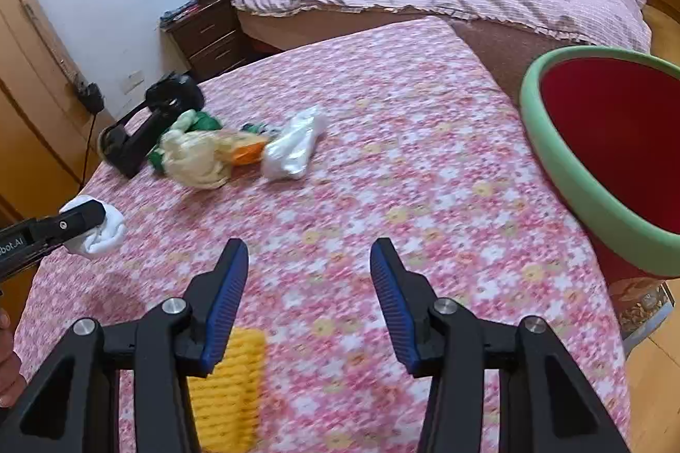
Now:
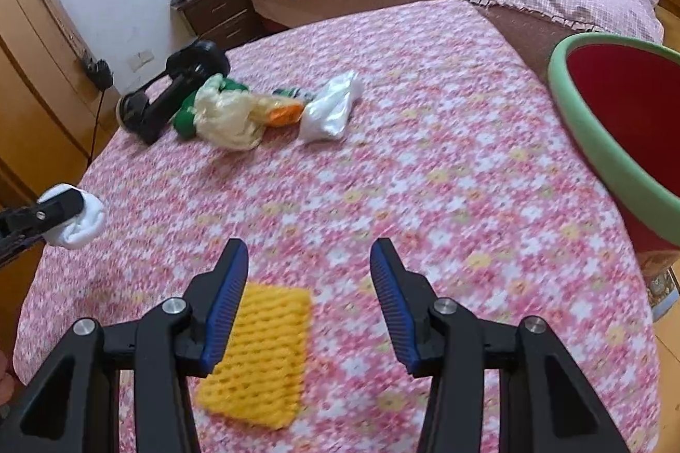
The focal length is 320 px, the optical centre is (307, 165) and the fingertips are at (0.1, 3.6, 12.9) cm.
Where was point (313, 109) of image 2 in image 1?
[274, 149]
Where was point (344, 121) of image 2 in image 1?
[305, 159]
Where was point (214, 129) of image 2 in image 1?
[180, 170]
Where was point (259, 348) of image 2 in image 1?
[215, 384]
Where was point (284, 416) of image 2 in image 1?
[237, 447]
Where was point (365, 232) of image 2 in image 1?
[319, 274]
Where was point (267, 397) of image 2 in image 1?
[222, 429]
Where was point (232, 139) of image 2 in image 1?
[198, 179]
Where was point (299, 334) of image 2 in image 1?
[252, 373]
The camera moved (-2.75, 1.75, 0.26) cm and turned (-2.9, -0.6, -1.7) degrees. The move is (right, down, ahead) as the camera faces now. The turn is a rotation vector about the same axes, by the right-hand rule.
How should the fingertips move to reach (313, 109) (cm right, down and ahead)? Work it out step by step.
Same point in image 1: (274, 149)
Lens distortion: small
Corrected for the turn = (274, 149) rotated by (2.9, 0.6, 1.7) degrees = (278, 132)
Shift in x = 278 - 313 = -35 px
Pixels from centre = 278 - 307 = -29 px
Depth = (focal length · move right - pixels from centre · move ahead) / shift = (320 · (-2.75) - (-29) · 0.26) / (-35) = (-880 - (-7.54)) / (-35) = -872.46 / (-35) = 24.9 cm
Right of the camera = (x - centre x) · depth / focal length = (313 - 307) · 24.9 / 320 = 0.5 cm
Down from the camera = (y - centre y) · depth / focal length = (109 - 165) · 24.9 / 320 = -4.4 cm
Offset = (right, down, depth) - fingertips = (0.5, -4.4, 24.9) - (0.1, 3.6, 12.9) = (0.4, -8.0, 12.0) cm
Between the fingers? no
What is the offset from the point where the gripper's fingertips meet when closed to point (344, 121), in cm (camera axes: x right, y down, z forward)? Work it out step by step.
Same point in image 1: (305, 159)
Lens distortion: small
Corrected for the turn = (305, 159) rotated by (2.9, 0.6, 1.7) degrees = (309, 143)
Shift in x = 309 - 344 = -35 px
Pixels from centre = 309 - 307 = 2 px
Depth = (focal length · move right - pixels from centre · move ahead) / shift = (320 · (-2.75) - 2 · 0.26) / (-35) = (-880 - 0.52) / (-35) = -880.52 / (-35) = 25.2 cm
Right of the camera = (x - centre x) · depth / focal length = (344 - 307) · 25.2 / 320 = 2.9 cm
Down from the camera = (y - centre y) · depth / focal length = (121 - 165) · 25.2 / 320 = -3.5 cm
Offset = (right, down, depth) - fingertips = (2.9, -3.5, 25.2) - (0.1, 3.6, 12.9) = (2.8, -7.1, 12.3) cm
Between the fingers? no
